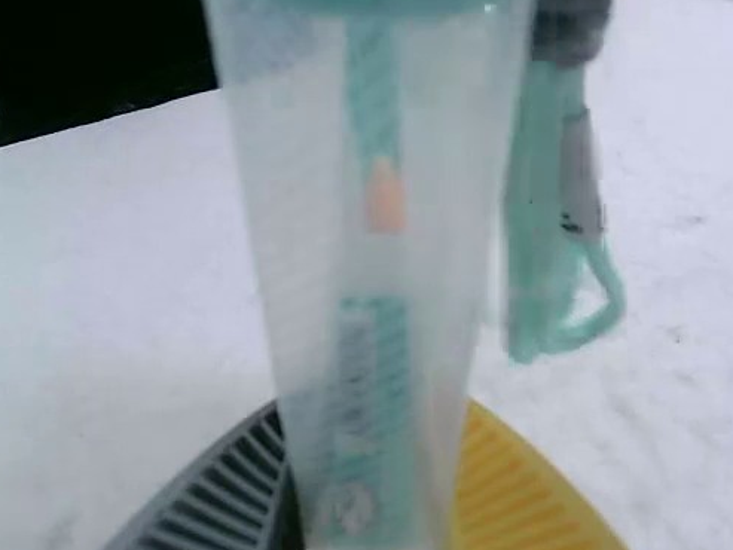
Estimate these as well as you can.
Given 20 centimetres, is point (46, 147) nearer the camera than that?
no
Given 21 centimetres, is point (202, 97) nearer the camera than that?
no
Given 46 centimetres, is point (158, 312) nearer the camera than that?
yes
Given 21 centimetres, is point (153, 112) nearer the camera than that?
no
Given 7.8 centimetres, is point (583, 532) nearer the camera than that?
no
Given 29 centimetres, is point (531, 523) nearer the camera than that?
yes
